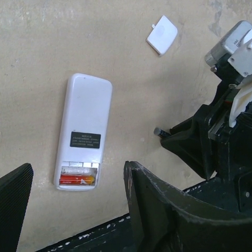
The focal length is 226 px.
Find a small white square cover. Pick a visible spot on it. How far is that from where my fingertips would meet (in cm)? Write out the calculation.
Where the fingertips would meet: at (81, 165), depth ≈ 14.8 cm
Small white square cover: at (162, 34), depth ≈ 31.4 cm
Forward = object depth - fingertip depth = 31.4 - 14.8 = 16.6 cm
Right of the fingertips ≈ 10.5 cm
Down from the fingertips ≈ -15.4 cm
Straight-line distance = sqrt(forward^2 + right^2 + down^2) = sqrt(16.6^2 + 10.5^2 + (-15.4)^2) = 25.0 cm
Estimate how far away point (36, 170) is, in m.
0.254
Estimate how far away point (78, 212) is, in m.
0.280
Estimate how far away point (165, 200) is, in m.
0.083
